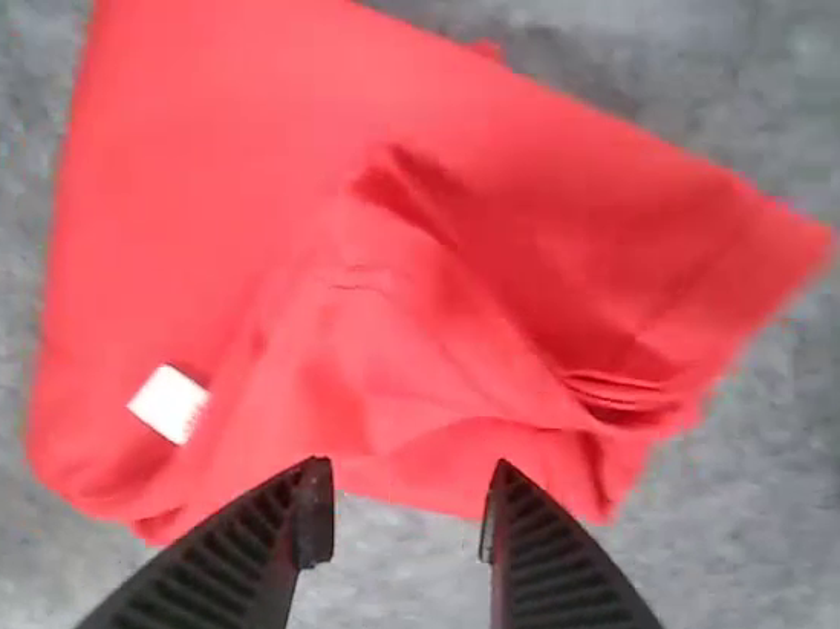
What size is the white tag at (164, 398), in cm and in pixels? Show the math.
Real size ~ 1.5 cm
Edges: (145, 385), (195, 420)
Size in the image = sqrt((195 - 145)**2 + (420 - 385)**2) = 61 px
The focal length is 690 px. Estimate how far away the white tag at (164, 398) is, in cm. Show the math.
Depth = focal length * real size / size in the image = 690 * 1.5 / 61 = 17.0 cm
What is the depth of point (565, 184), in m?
0.18
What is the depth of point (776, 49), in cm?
16.7
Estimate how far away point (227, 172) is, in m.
0.17
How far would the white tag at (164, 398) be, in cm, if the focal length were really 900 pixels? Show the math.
Depth = focal length * real size / size in the image = 900 * 1.5 / 61 = 22.1 cm
